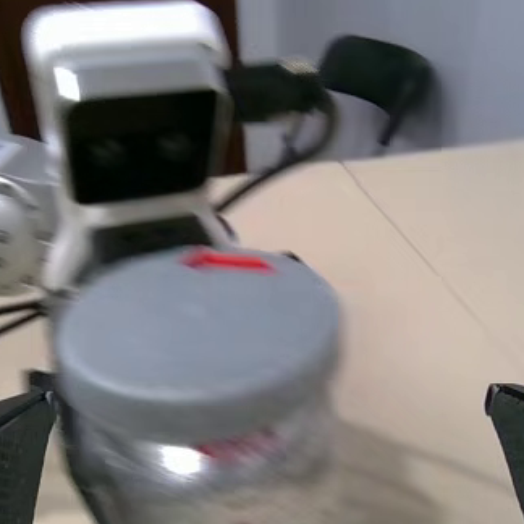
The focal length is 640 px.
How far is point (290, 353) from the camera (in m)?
0.089
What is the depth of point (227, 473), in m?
0.092
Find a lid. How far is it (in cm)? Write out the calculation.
Location: (193, 345)
Opposite edges: (57, 364), (338, 324)
Size in pixels = √((338 - 57)² + (364 - 324)²) = 284 px
Real size ≈ 4.2 cm
Distance = focal length × real size / size in pixels = 640 × 4.2 / 284 = 9.5 cm
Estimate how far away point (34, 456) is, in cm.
9.3
